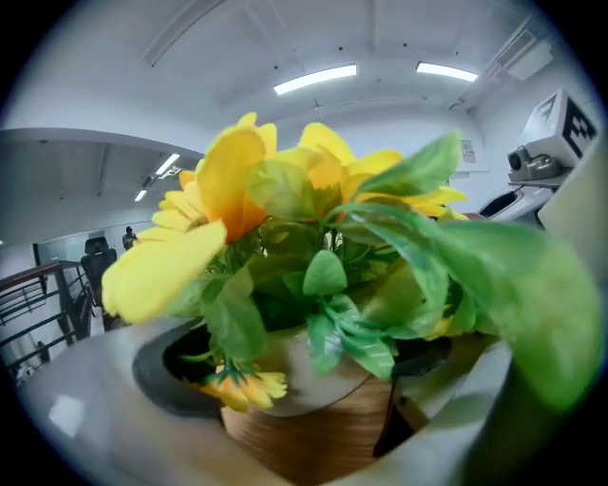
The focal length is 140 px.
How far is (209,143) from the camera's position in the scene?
1799mm

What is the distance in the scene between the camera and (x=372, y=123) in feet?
7.80

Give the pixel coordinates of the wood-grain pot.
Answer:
(313,427)

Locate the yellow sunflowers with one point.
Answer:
[228, 180]

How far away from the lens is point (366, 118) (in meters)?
2.38

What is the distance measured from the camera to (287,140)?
2973 millimetres

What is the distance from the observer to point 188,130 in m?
1.41

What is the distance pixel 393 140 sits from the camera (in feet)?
7.71

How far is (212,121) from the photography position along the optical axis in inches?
70.21

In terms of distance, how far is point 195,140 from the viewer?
5.059 ft
